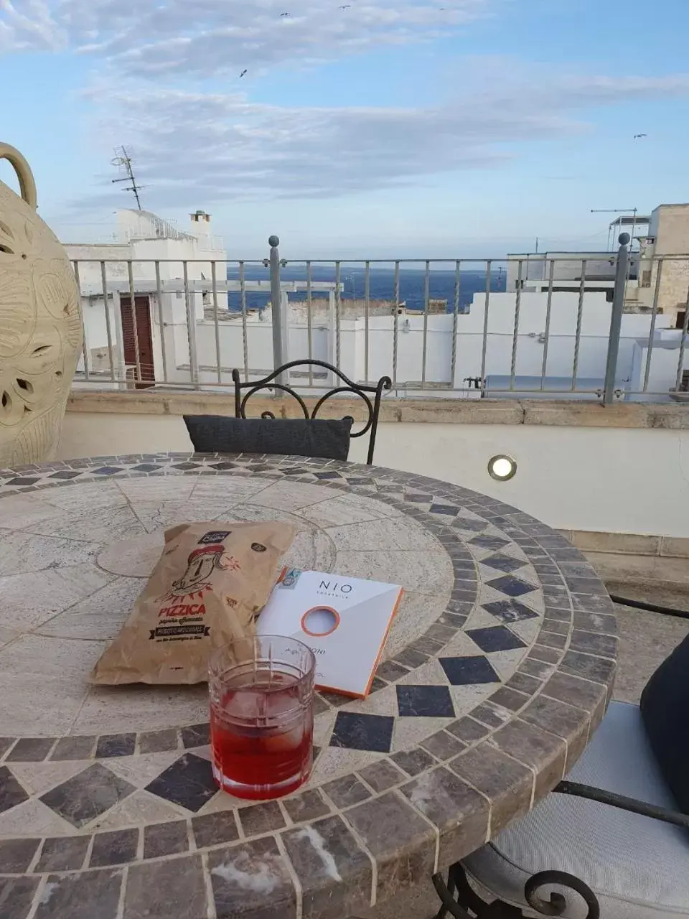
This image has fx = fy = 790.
| the glass tumbler depth estimate (cm) | 56.3 |
| the chip bag at (196, 602) range from camera (cm) | 64.0 |
| measured depth of point (179, 732) (cm) | 60.6 |
| point (226, 665) distance to camera (cm) | 58.4 |
| point (209, 594) depth estimate (cm) | 64.4 |
